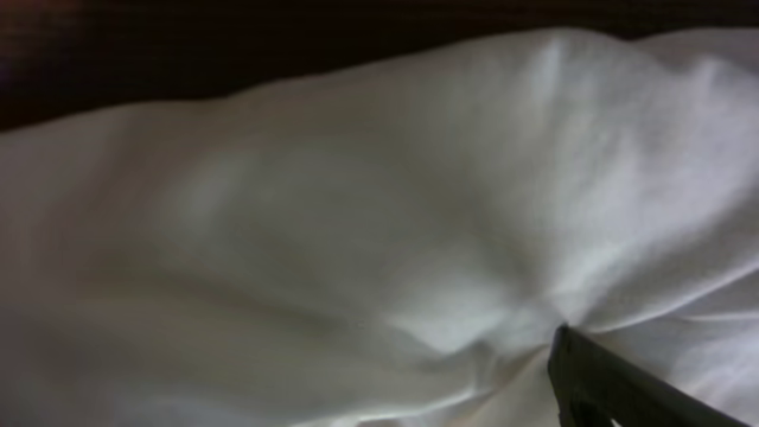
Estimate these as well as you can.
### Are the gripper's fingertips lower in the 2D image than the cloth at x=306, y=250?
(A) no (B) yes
(B)

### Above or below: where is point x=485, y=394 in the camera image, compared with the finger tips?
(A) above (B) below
(B)

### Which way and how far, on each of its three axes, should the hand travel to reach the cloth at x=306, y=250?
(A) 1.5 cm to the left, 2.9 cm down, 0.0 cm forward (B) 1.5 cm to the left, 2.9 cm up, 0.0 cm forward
(B)

